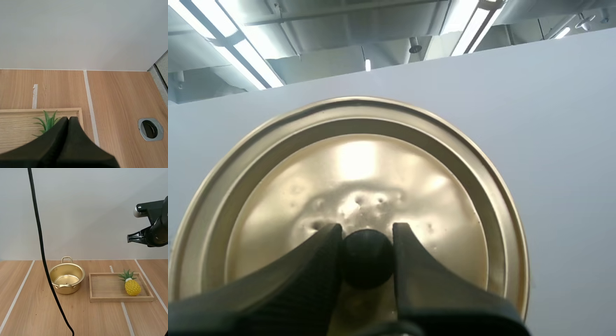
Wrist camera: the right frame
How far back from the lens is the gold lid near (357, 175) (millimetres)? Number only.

164

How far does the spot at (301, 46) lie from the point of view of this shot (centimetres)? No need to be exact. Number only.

238

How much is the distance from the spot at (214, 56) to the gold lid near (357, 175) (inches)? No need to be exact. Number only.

116

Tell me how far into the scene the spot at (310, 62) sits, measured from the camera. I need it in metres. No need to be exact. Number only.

2.84

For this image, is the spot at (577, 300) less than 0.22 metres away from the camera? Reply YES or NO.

NO

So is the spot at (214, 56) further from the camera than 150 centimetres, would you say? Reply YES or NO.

YES

